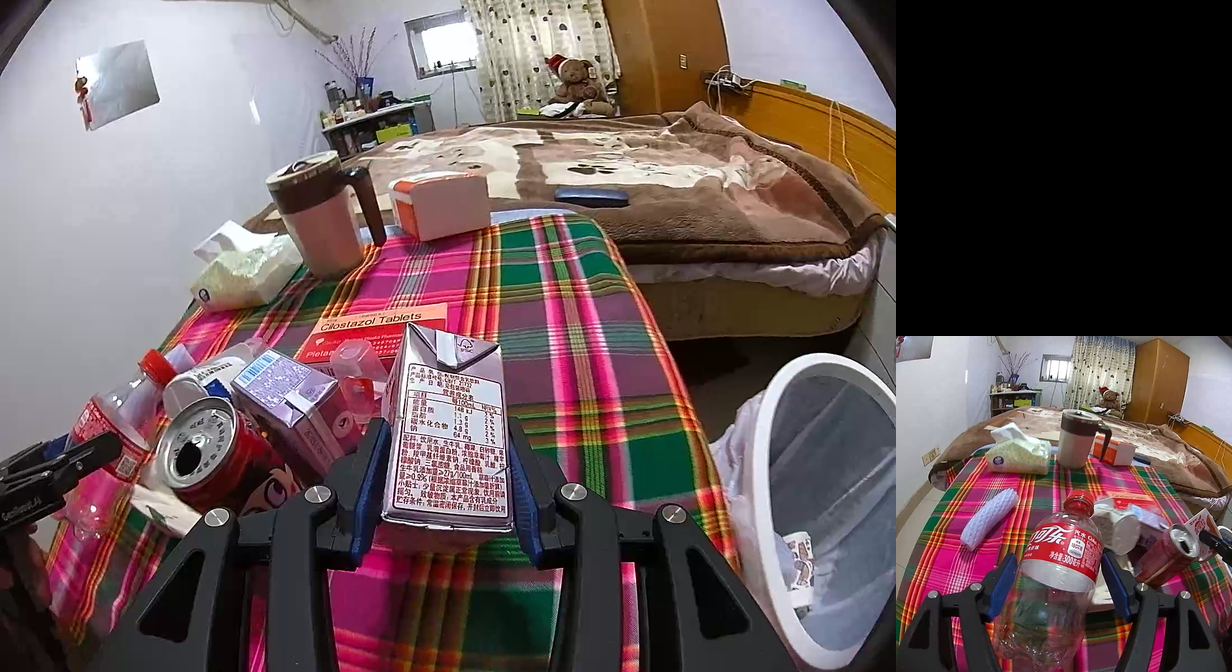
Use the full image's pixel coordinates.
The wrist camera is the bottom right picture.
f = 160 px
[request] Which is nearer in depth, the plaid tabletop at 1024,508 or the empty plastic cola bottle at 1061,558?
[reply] empty plastic cola bottle
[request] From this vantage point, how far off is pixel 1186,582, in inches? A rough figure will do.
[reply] 7
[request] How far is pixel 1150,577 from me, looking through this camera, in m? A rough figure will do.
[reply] 0.15
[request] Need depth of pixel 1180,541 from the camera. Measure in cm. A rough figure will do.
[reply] 13
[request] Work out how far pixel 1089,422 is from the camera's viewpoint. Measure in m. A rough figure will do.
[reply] 0.30
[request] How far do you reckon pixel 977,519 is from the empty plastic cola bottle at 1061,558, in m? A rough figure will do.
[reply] 0.14
